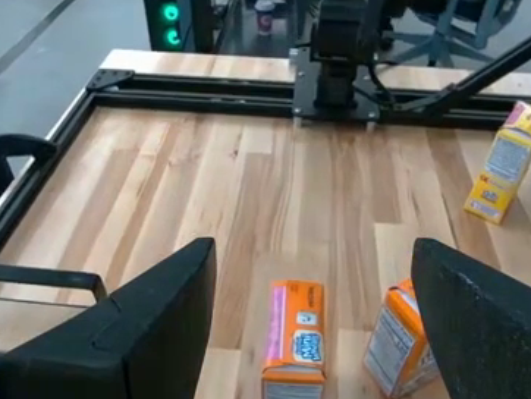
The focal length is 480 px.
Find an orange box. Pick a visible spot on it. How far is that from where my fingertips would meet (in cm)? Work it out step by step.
Where the fingertips would meet: pixel (321, 261), depth ≈ 11.0 cm
Orange box: pixel (295, 370), depth ≈ 29.2 cm
Ahead = object depth - fingertip depth = 29.2 - 11.0 = 18.2 cm
Right of the fingertips ≈ 0.1 cm
Down from the fingertips ≈ 9.9 cm
Total distance = √(ahead² + right² + down²) = √(18.2² + 0.1² + 9.9²) = 20.7 cm
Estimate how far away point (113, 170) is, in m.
0.621
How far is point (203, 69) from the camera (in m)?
0.819
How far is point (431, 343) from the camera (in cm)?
9.6
